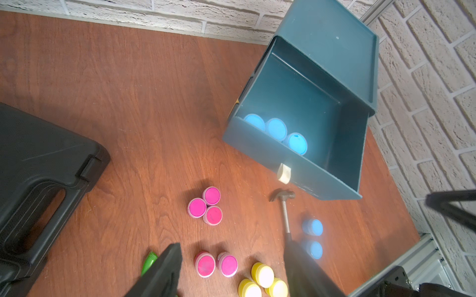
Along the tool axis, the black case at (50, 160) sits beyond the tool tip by 14.0 cm.
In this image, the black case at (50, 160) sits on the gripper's left.
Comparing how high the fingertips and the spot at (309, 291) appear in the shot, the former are higher.
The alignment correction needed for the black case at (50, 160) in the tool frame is 25.5 cm left and 2.5 cm down.
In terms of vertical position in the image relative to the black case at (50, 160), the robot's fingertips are further down.
